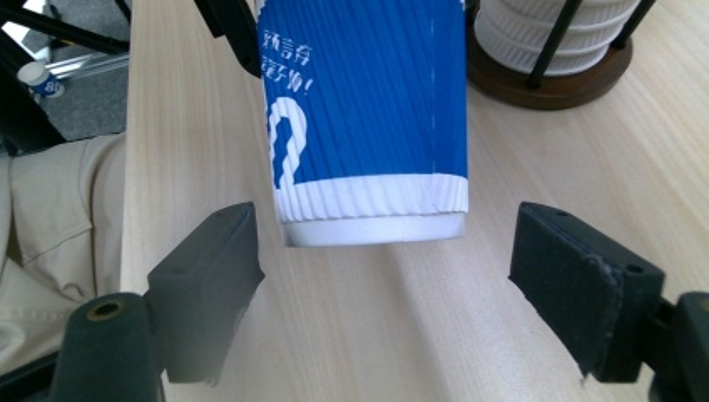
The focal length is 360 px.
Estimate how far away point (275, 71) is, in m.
0.097
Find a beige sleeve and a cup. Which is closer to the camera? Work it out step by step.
Beige sleeve: pixel (51, 218), depth ≈ 28.1 cm
Cup: pixel (368, 108), depth ≈ 9.0 cm
Comparison: 9.0 < 28.1
Closer to the camera: cup
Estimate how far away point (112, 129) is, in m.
1.050
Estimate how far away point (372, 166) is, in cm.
9.0
